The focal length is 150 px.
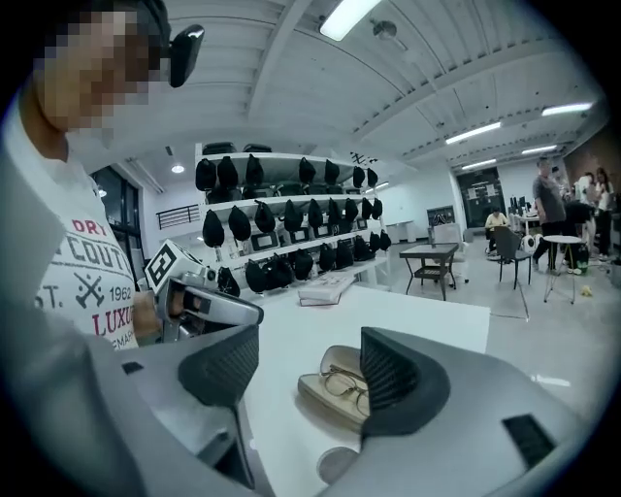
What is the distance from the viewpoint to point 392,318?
1.320 ft

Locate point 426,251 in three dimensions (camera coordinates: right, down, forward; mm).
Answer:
(1376, -9, 1477)

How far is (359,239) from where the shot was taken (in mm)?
1507

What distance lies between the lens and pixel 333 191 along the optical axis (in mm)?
1677

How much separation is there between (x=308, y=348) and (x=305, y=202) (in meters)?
1.17

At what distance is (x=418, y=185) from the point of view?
3835mm

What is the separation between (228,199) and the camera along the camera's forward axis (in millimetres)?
1071

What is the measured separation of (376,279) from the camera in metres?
2.19

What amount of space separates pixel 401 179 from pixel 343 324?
558.1cm

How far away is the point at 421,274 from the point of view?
1.66 metres

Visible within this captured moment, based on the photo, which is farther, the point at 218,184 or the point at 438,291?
the point at 438,291

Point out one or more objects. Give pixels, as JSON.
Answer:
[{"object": "case", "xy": [320, 393]}]

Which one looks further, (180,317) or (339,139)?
(339,139)

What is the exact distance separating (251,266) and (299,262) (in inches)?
14.49

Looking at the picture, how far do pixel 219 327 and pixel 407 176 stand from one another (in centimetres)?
578.9

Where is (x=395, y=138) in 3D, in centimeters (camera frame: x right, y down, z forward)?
(182.7, -246.3, 242.0)

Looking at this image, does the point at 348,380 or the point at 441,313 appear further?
the point at 441,313

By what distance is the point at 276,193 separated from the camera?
131.4 cm
